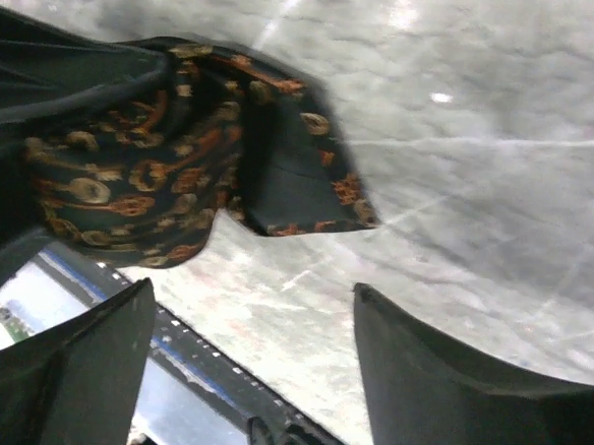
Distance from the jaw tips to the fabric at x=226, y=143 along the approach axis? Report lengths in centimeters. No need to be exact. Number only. 4
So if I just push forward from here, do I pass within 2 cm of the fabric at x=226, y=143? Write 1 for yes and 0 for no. 0
